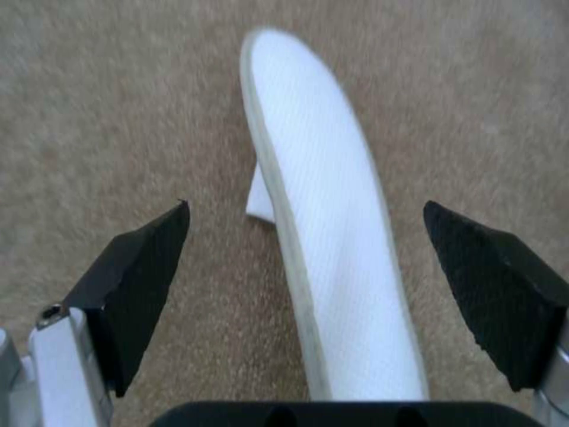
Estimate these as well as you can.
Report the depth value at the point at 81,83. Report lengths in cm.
18.8 centimeters.
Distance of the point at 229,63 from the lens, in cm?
21.6 centimeters.
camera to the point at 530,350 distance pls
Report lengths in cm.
7.4 centimeters.
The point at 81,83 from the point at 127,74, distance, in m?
0.029 meters.
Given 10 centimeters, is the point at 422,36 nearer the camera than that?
No.
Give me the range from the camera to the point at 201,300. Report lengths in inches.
6.3 inches.
